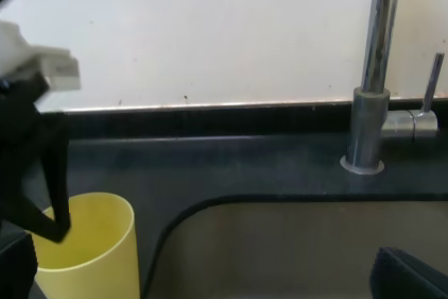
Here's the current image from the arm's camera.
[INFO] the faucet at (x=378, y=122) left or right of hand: right
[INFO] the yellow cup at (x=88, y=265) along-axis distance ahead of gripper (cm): 7.1
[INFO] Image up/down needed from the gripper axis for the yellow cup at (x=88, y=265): down
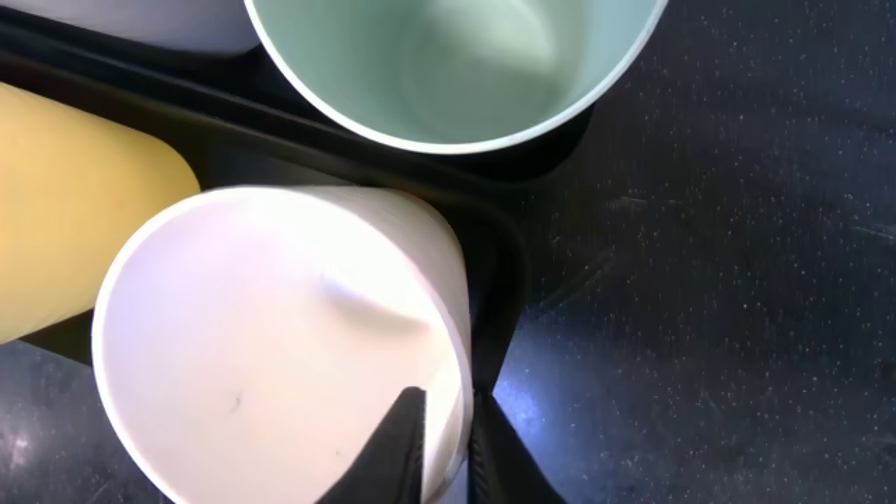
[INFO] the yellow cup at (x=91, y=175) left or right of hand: left
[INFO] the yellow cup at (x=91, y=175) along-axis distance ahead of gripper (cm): 3.5
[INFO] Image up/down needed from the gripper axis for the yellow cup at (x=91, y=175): up
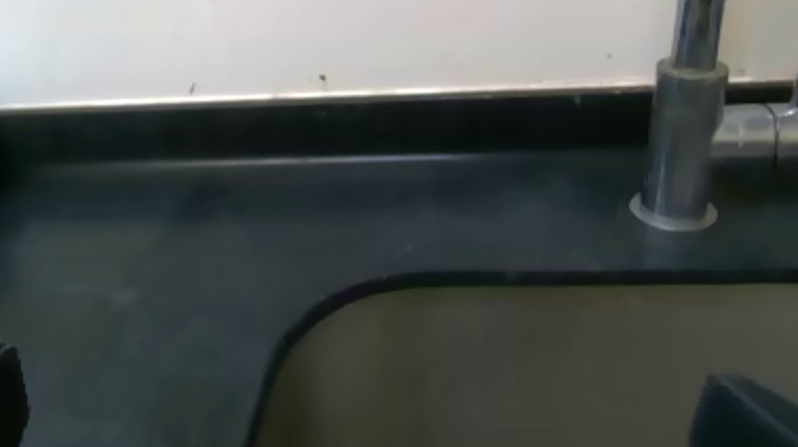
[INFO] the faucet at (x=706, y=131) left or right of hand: right
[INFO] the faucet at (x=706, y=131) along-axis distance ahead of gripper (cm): 26.8
